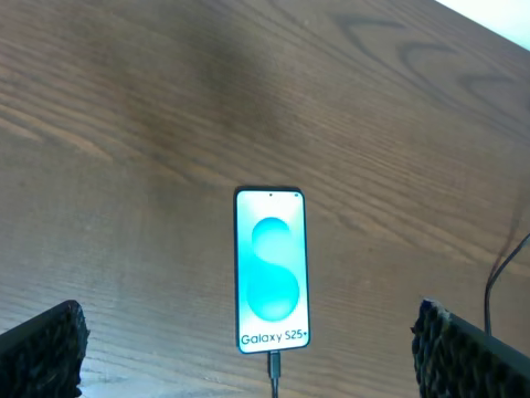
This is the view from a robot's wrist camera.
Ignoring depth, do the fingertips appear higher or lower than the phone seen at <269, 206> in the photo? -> The fingertips are lower in the photo.
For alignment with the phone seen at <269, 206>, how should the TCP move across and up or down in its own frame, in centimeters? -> To center the phone seen at <269, 206> on the tool axis, the gripper moves 1.3 centimeters right and 9.4 centimeters down.
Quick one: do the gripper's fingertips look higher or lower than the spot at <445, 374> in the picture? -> The gripper's fingertips are higher in the picture.
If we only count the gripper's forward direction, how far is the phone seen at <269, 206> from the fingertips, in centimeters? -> The approach depth from the fingertips to the phone seen at <269, 206> is about 25.4 centimeters.
